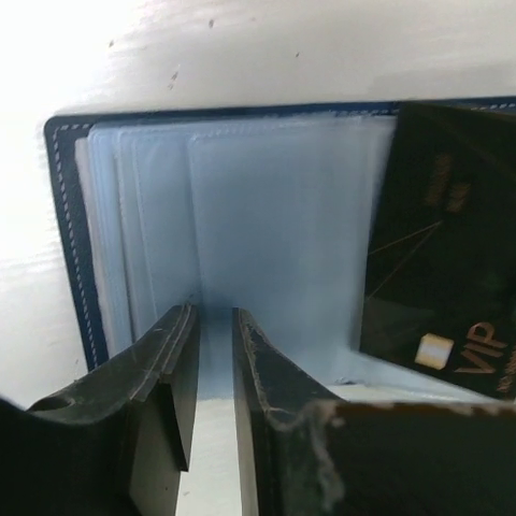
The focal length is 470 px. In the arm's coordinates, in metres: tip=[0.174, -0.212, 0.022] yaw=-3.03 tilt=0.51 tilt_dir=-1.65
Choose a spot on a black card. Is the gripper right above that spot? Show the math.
Black card: at (501, 180)
Spot straight below the gripper: (211, 302)
Error right in the picture ≈ 0.079 m
Error up in the picture ≈ 0.046 m
Picture right, in the arm's axes = (cos(yaw), sin(yaw)) = (cos(-3.03), sin(-3.03)) = (-0.994, -0.111)
Picture up, in the arm's axes = (-sin(yaw), cos(yaw)) = (0.111, -0.994)
Move = error right × picture right + error up × picture up = 0.079 × (-0.994, -0.111) + 0.046 × (0.111, -0.994) = (-0.073, -0.054) m
Goal = tip + move = (0.174, -0.212) + (-0.073, -0.054) = (0.101, -0.266) m
Length of the move = √((-0.073)² + (-0.054)²) = 0.091 m
Lined up (within 0.02 m)? 0.091 ≥ 0.02, so no
